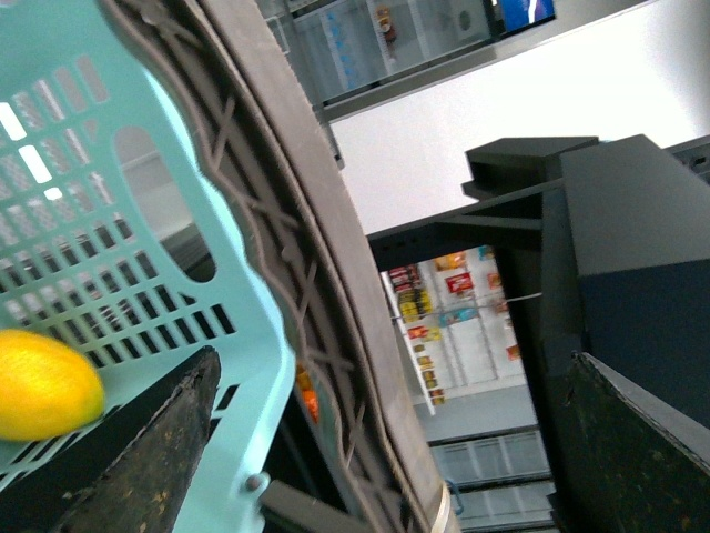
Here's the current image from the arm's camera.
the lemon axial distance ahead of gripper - 4.5 inches
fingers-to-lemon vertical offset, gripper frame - 4.9 inches down
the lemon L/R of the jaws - left
